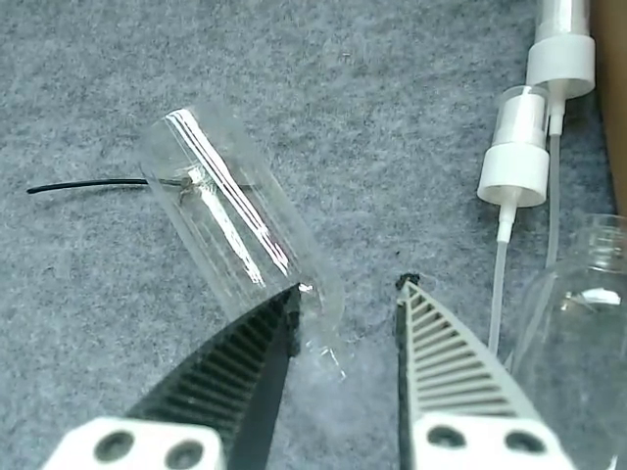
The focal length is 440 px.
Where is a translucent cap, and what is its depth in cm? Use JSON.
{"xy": [523, 115], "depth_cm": 15.9}
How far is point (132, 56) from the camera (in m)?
0.214
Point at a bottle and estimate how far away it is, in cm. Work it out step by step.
Pixel: (249, 242)
Edge pixels: (202, 273), (297, 211)
Span in pixels = √((297 - 202)² + (273 - 211)²) = 113 px
Real span ≈ 4.8 cm
Depth = focal length × real span / span in pixels = 440 × 4.8 / 113 = 18.7 cm
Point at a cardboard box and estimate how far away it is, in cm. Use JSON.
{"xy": [614, 23], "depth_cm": 15.1}
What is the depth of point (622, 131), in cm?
15.2
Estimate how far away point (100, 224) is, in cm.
20.1
